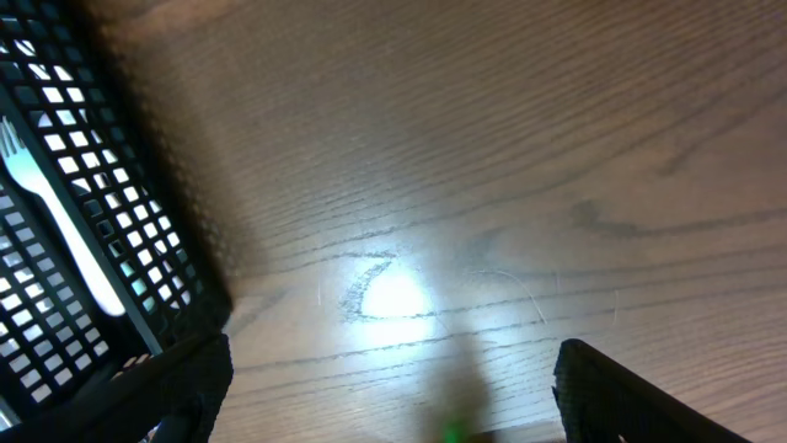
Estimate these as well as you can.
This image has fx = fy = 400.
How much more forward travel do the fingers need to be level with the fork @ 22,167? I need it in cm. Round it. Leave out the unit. 18
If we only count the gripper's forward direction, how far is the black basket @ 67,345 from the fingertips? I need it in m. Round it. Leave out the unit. 0.14
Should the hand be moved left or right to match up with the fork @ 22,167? left
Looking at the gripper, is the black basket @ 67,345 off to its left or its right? left
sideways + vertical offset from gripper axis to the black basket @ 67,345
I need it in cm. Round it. 23 to the left; 12 down
